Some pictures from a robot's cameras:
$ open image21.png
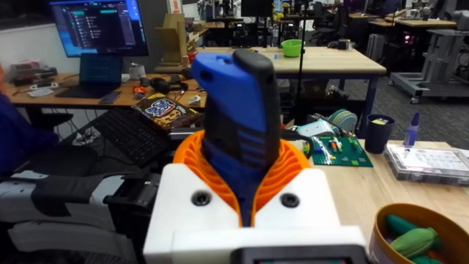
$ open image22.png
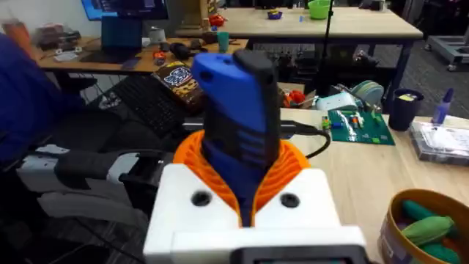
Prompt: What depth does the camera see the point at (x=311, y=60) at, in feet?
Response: 9.2 feet

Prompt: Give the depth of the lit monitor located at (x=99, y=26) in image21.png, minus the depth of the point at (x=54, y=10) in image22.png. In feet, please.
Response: -1.3 feet

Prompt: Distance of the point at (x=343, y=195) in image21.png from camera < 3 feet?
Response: yes

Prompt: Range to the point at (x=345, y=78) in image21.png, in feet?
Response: 7.2 feet

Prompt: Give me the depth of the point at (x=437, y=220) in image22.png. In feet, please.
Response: 1.4 feet

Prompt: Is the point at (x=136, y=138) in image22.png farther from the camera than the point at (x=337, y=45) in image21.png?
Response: no

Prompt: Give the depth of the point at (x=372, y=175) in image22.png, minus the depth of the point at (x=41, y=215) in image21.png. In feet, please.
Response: 0.8 feet

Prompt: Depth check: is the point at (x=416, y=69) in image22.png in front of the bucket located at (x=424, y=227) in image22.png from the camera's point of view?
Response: no

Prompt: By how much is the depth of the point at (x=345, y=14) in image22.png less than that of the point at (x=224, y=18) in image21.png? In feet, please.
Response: 5.7 feet

